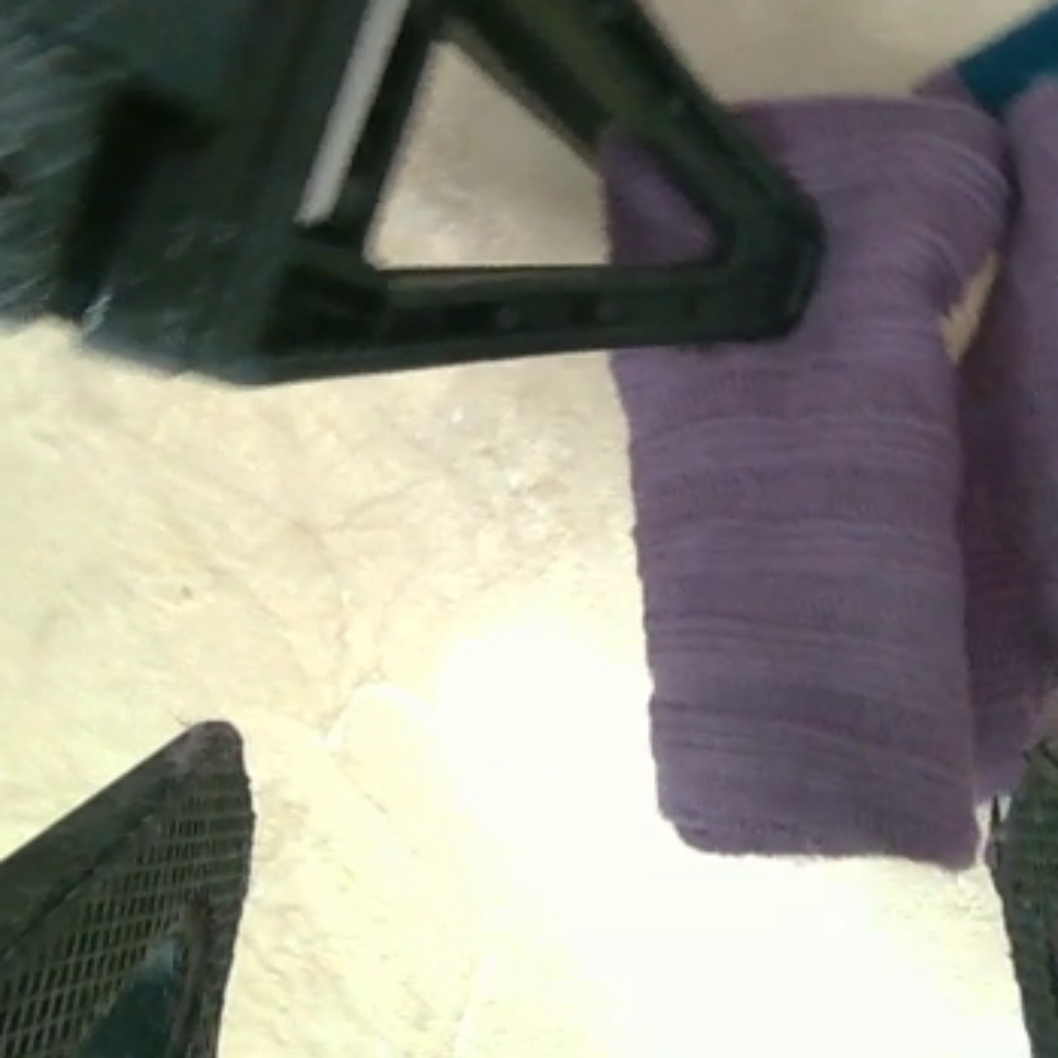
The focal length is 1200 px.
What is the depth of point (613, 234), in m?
0.15
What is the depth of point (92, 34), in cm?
8.0
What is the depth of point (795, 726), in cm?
13.7
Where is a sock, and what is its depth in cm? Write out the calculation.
Position in the image: (823, 701)
Edges: (795, 105), (856, 848)
Apparent size = √((856 - 795)² + (848 - 105)²) = 745 px
Real size ≈ 9.2 cm
Distance = focal length · real size / apparent size = 1200 · 9.2 / 745 = 14.8 cm
